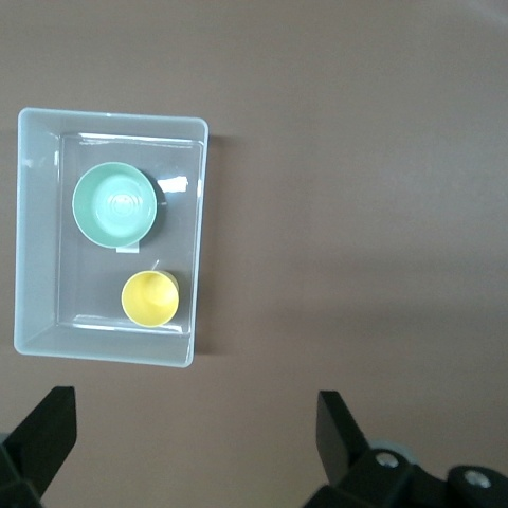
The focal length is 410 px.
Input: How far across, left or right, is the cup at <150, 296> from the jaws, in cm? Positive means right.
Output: -9.4
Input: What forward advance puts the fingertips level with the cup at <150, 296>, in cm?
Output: 41.9
